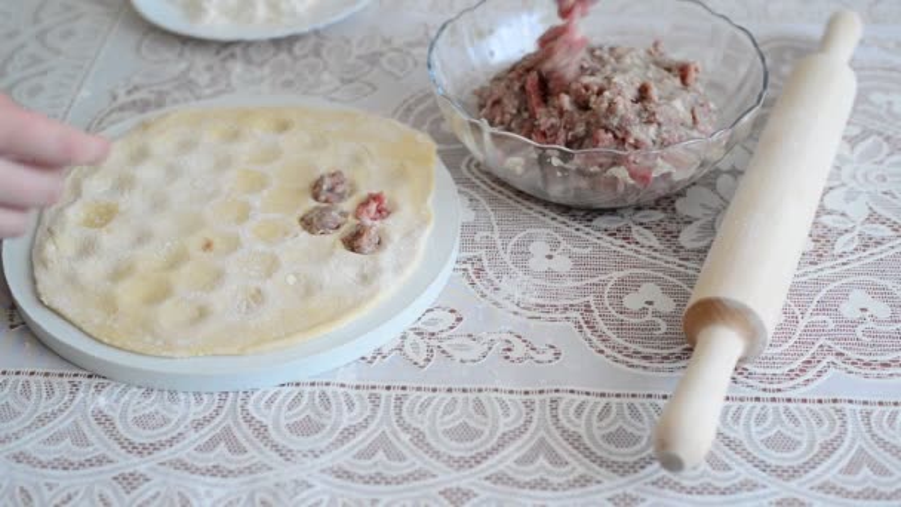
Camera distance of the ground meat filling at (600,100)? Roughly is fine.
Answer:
88 centimeters
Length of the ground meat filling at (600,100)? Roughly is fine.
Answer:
15 centimeters
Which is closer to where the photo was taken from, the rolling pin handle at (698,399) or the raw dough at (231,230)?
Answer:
the rolling pin handle
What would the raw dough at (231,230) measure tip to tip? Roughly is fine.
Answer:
25 centimeters
